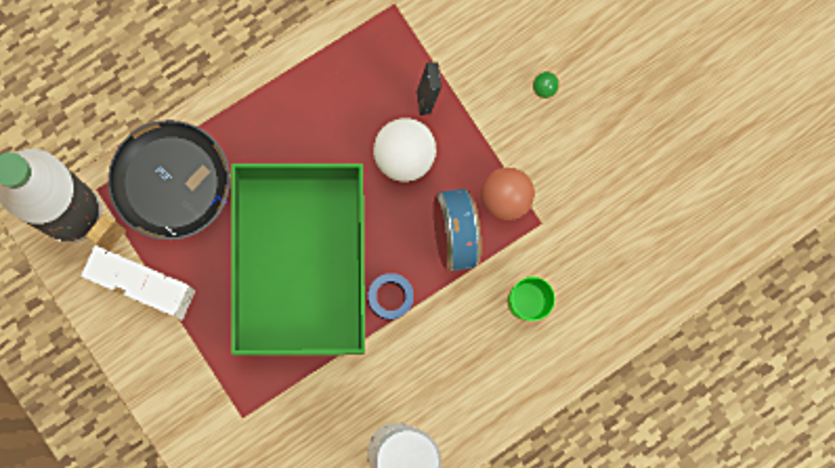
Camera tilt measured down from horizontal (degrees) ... 79
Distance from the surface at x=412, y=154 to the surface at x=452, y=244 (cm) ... 10.6
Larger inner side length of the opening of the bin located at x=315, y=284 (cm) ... 19.0
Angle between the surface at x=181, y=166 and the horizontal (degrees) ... 0
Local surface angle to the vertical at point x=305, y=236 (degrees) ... 90
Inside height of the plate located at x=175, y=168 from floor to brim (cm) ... 1.4
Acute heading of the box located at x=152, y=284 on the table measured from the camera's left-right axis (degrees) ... 22
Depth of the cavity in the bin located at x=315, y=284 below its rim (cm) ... 5.6
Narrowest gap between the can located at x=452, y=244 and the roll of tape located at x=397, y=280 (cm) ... 4.0
